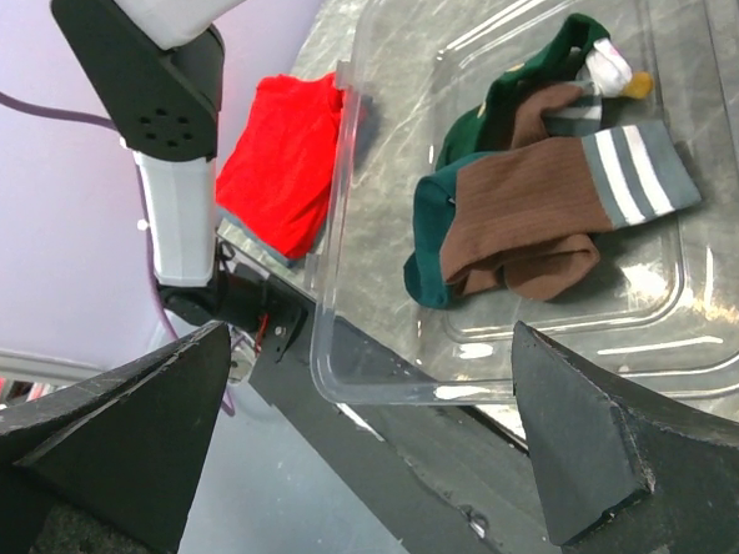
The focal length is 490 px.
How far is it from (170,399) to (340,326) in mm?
408

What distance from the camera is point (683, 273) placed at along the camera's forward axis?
299 millimetres

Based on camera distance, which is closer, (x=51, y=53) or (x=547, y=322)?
(x=547, y=322)

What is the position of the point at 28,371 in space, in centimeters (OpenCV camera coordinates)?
(-51.8, 14.3, 75.5)

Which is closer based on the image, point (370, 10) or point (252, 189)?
point (370, 10)

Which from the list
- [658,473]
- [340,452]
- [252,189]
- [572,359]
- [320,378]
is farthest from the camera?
[252,189]

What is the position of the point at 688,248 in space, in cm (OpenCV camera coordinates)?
(20.2, -1.8, 30.1)

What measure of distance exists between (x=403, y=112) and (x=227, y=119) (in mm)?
395

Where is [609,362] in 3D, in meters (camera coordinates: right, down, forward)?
(0.158, 0.056, 0.315)

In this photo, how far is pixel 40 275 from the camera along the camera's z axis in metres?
0.741

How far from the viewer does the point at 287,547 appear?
0.471 metres

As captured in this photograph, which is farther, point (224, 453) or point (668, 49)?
point (224, 453)

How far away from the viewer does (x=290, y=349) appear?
563mm

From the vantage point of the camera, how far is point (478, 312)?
40.0 cm

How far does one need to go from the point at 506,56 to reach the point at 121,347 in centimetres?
74.6

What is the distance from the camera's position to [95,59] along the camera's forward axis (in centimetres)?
27.3

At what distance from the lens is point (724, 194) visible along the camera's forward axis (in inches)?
11.61

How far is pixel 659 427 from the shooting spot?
71mm

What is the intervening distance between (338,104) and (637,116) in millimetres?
340

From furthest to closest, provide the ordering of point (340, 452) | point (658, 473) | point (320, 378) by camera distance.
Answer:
point (340, 452) → point (320, 378) → point (658, 473)

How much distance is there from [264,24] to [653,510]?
90.6 centimetres

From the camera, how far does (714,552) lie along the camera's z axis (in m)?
0.059

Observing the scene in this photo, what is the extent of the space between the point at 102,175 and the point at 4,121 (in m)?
0.132
